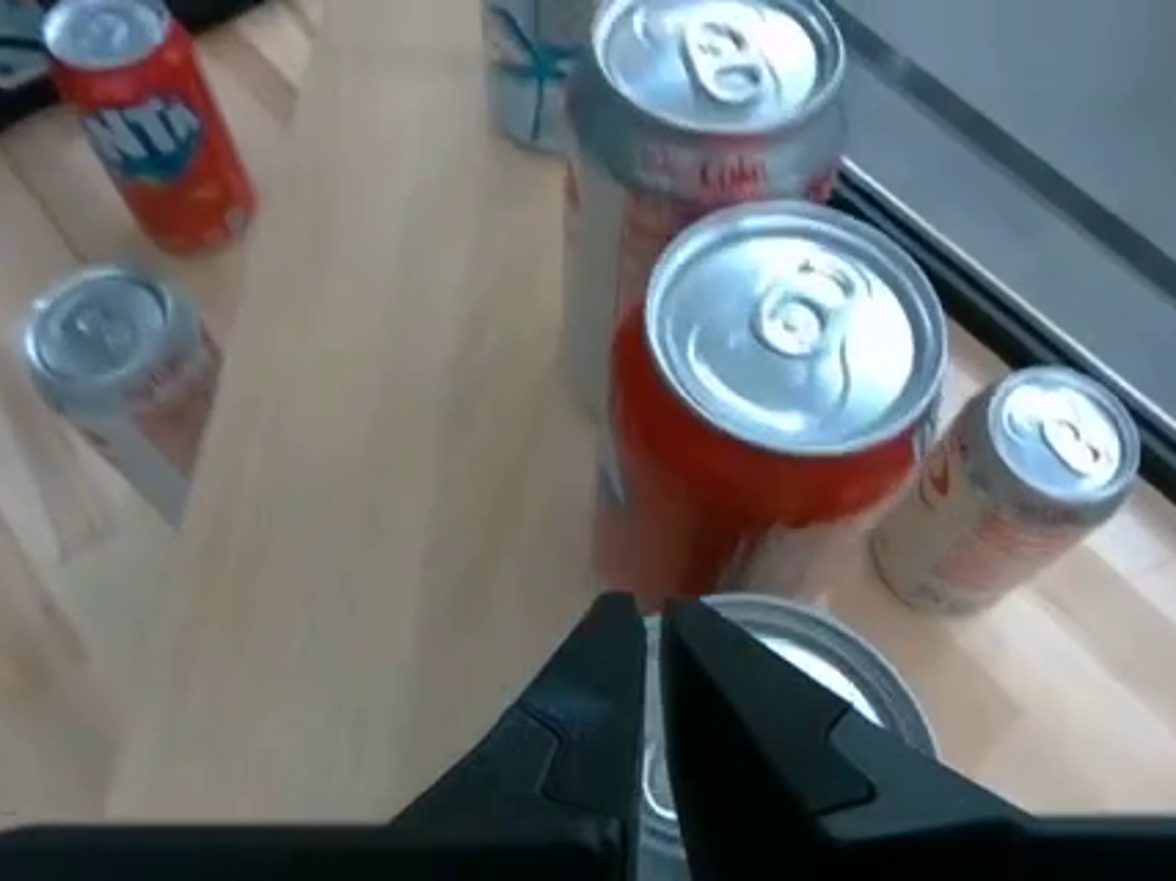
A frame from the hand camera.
If the red can located at 128,72 were picked up and set down at the Diet Coke can located at 1034,463, it would have traveled across the image to the right.
For the red can located at 128,72 versus the Diet Coke can located at 1034,463 in the camera frame, the vertical direction is up.
